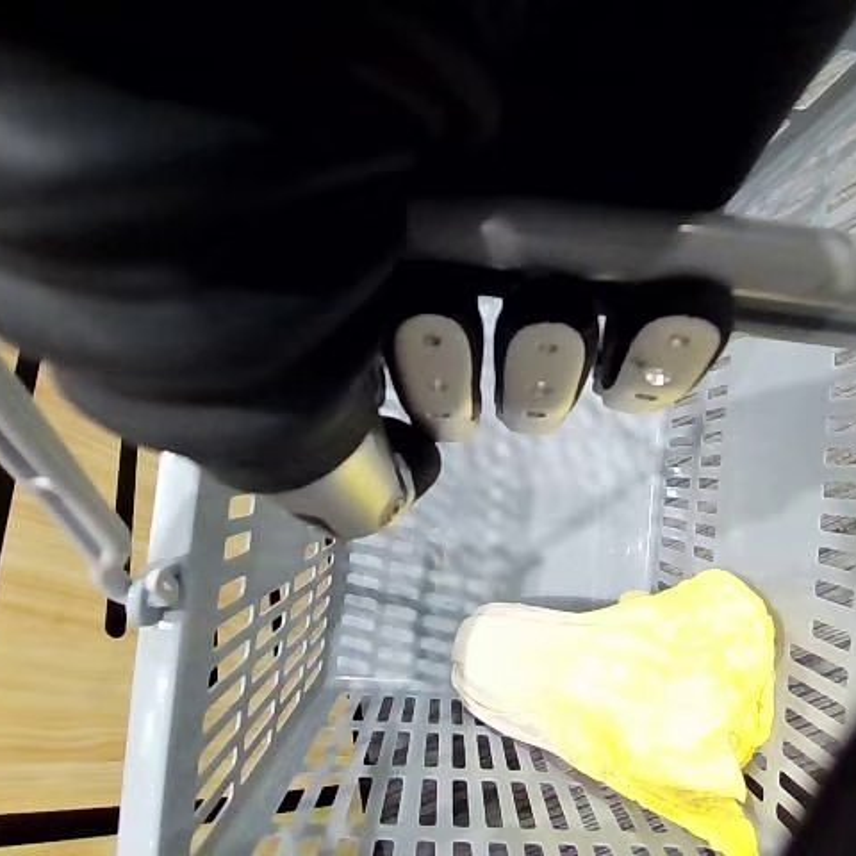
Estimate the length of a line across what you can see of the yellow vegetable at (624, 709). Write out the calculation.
Real size ≈ 15.3 cm
Edges: (468, 705), (771, 714)
Size in the image = √((771 - 468)² + (714 - 705)²) = 303 px
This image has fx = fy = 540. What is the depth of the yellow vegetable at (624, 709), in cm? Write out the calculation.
Depth = focal length × real size / size in the image = 540 × 15.3 / 303 = 27.3 cm
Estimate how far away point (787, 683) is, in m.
0.230
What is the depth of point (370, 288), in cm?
6.1
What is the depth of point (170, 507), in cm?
15.4
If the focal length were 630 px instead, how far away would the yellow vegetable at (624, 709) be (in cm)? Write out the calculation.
Depth = focal length × real size / size in the image = 630 × 15.3 / 303 = 31.8 cm
